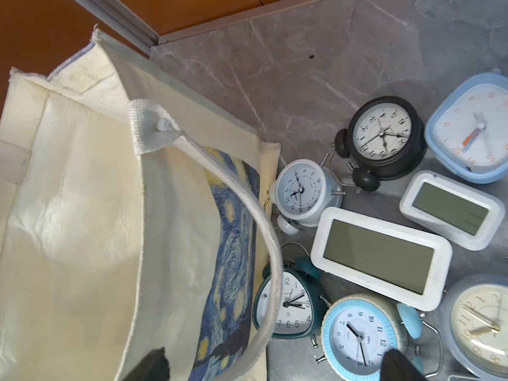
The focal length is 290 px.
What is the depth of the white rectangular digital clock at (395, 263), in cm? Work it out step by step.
Real size ≈ 13.8 cm
Endpoints: (314, 241), (445, 277)
Size in the image = √((445 - 314)² + (277 - 241)²) = 136 px
Depth = focal length × real size / size in the image = 290 × 13.8 / 136 = 29.4 cm
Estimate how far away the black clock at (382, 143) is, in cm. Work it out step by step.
Real size ≈ 9.2 cm
Endpoints: (361, 107), (402, 176)
Size in the image = √((402 - 361)² + (176 - 107)²) = 80 px
Depth = focal length × real size / size in the image = 290 × 9.2 / 80 = 33.4 cm
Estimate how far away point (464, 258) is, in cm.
31.2
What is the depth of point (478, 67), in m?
0.34
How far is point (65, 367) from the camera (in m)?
0.33
